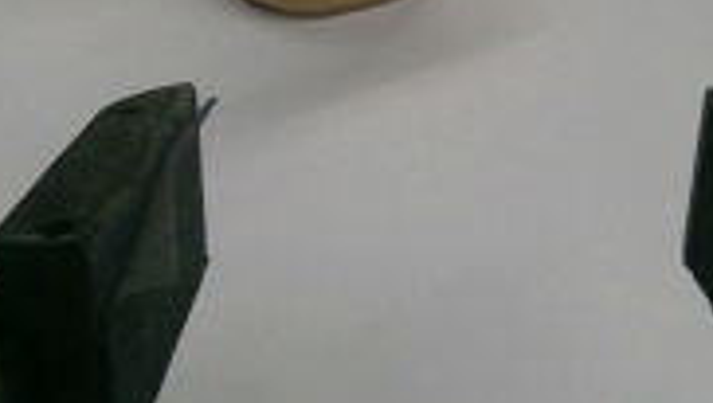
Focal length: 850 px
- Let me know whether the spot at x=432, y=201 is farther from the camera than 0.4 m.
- no
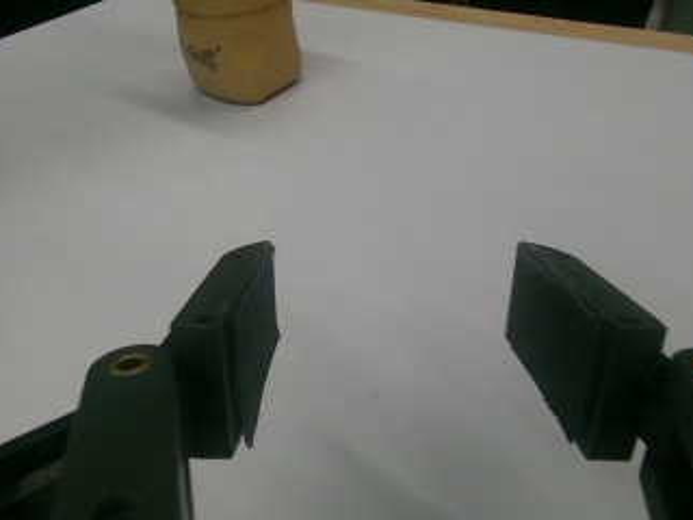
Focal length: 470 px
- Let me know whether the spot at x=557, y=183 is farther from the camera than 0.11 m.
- yes
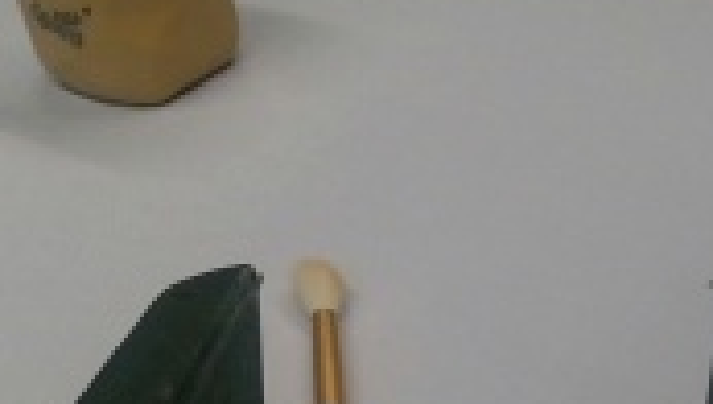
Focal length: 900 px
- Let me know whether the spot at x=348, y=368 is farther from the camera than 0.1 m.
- yes
